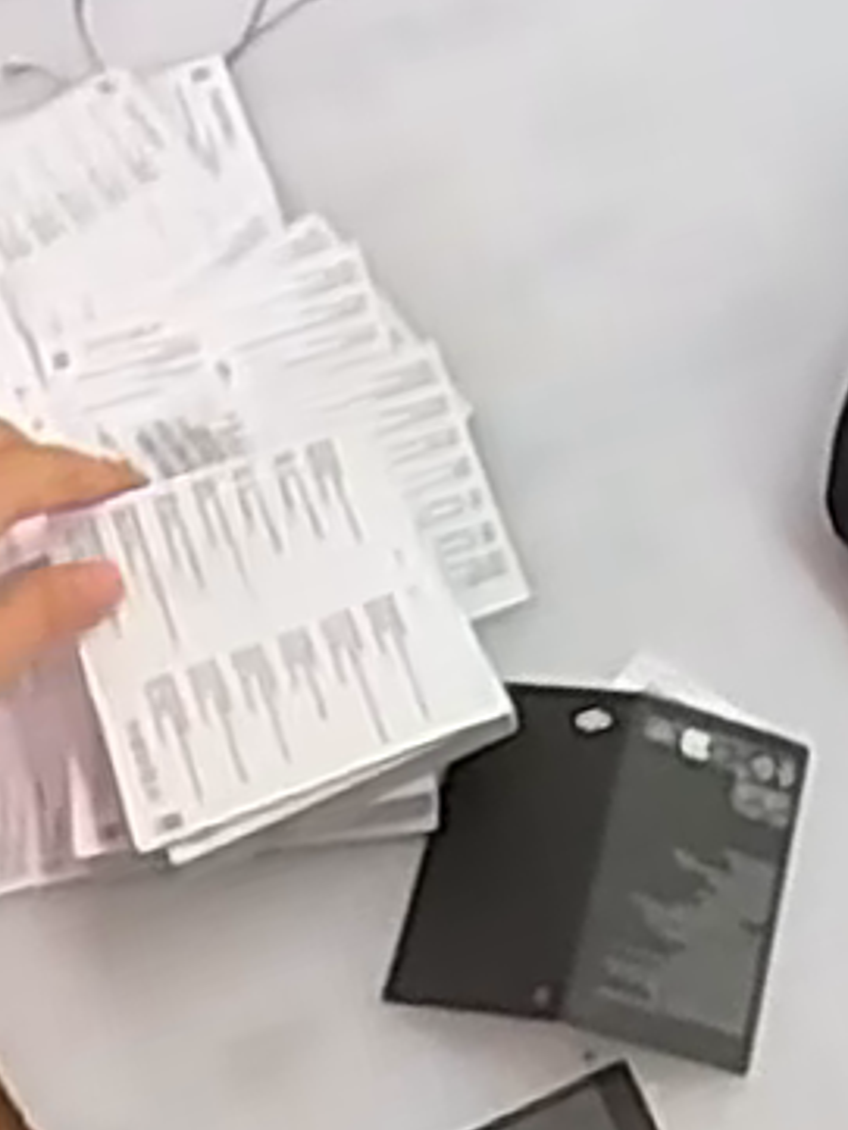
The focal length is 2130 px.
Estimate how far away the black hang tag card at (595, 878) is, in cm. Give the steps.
Edge pixels: (424, 847), (780, 919)
True span ≈ 9.4 cm
Span in the image = √((780 − 424)² + (919 − 847)²) = 363 px
Depth = focal length × true span / span in the image = 2130 × 9.4 / 363 = 55.2 cm
